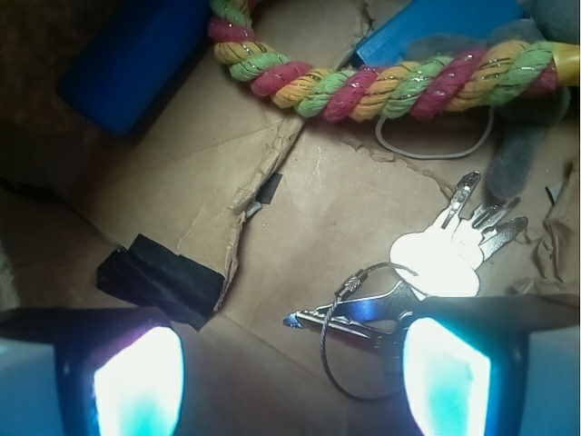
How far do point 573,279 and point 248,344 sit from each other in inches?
4.97

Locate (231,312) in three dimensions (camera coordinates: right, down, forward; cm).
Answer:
(-1.9, 3.8, 12.5)

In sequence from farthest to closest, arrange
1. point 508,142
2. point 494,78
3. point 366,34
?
point 366,34 → point 508,142 → point 494,78

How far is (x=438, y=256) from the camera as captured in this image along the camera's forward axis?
111 millimetres

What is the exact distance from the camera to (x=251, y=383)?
0.12m

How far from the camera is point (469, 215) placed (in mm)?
111

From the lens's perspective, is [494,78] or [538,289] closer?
[494,78]

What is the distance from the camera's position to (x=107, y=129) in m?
0.12

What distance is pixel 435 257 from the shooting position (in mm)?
111

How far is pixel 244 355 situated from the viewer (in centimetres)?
12.0

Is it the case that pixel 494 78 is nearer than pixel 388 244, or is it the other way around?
pixel 494 78

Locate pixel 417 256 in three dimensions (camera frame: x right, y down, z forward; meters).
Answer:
(0.054, 0.014, 0.113)

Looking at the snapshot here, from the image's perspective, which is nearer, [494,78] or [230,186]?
[494,78]

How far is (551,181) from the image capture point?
0.10 m

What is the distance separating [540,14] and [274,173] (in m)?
0.11

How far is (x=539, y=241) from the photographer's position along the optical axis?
0.338 feet

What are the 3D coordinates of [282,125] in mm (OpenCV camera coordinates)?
(3, -39, 122)

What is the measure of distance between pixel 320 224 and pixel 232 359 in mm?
65

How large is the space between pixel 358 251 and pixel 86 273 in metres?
0.11

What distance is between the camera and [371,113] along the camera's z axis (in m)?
0.10

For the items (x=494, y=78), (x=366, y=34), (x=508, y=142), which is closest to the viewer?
(x=494, y=78)

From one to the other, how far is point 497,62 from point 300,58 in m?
0.08

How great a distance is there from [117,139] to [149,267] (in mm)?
64
